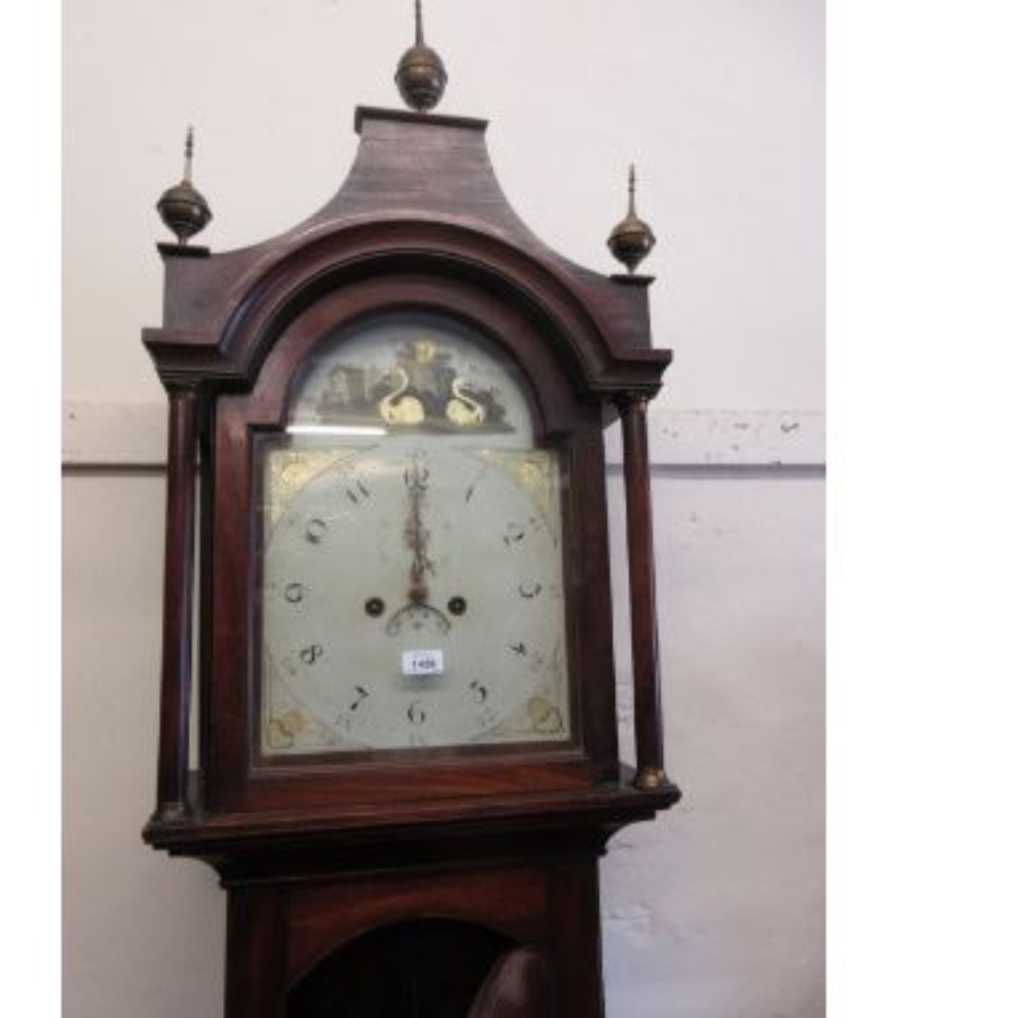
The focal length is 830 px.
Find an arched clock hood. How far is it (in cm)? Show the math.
Pixel: (401, 235)
Edge pixels: (166, 267), (646, 278)
Span in the image = √((646 - 166)² + (278 - 267)²) = 480 px
Actual span ≈ 49.7 cm
Depth = focal length · actual span / span in the image = 830 · 49.7 / 480 = 85.9 cm
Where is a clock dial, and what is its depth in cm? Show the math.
Pixel: (411, 582)
Edge pixels: (385, 747), (454, 342)
Span in the image = √((454 - 385)² + (747 - 342)²) = 411 px
Actual span ≈ 42.7 cm
Depth = focal length · actual span / span in the image = 830 · 42.7 / 411 = 86.2 cm
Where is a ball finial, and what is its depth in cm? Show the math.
Pixel: (185, 203)
Edge pixels: (182, 246), (190, 129)
Span in the image = √((190 - 182)² + (246 - 129)²) = 117 px
Actual span ≈ 11.5 cm
Depth = focal length · actual span / span in the image = 830 · 11.5 / 117 = 81.6 cm
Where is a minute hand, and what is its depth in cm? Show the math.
Pixel: (417, 534)
Edge pixels: (417, 462), (419, 603)
Span in the image = √((419 - 417)² + (603 - 462)²) = 141 px
Actual span ≈ 14.8 cm
Depth = focal length · actual span / span in the image = 830 · 14.8 / 141 = 87.1 cm
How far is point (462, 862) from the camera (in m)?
0.850
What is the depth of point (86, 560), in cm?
111.0
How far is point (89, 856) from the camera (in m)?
1.082
